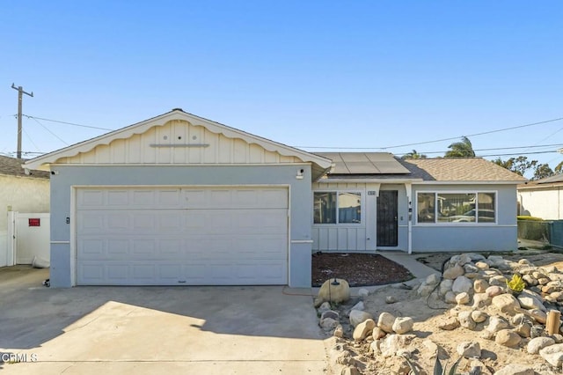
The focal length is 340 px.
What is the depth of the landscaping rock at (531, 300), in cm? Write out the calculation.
Edge pixels: (517, 299), (546, 308)
Actual span ≈ 40.8 cm
Span in pixels = sqrt((546 - 517)^2 + (308 - 299)^2) = 30 px
Distance = focal length * actual span / span in pixels = 340 * 40.8 / 30 = 462.4 cm
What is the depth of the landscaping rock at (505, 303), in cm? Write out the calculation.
Edge pixels: (491, 301), (520, 306)
Actual span ≈ 39.9 cm
Span in pixels = sqrt((520 - 491)^2 + (306 - 301)^2) = 29 px
Distance = focal length * actual span / span in pixels = 340 * 39.9 / 29 = 467.8 cm
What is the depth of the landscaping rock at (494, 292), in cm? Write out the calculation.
Edge pixels: (485, 294), (503, 287)
Actual span ≈ 26.3 cm
Span in pixels = sqrt((503 - 485)^2 + (294 - 287)^2) = 19 px
Distance = focal length * actual span / span in pixels = 340 * 26.3 / 19 = 470.6 cm
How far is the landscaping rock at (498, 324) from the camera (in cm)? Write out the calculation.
Edge pixels: (485, 326), (509, 326)
Actual span ≈ 28.8 cm
Span in pixels = 509 - 485 = 24 px
Distance = focal length * actual span / span in pixels = 340 * 28.8 / 24 = 408.0 cm
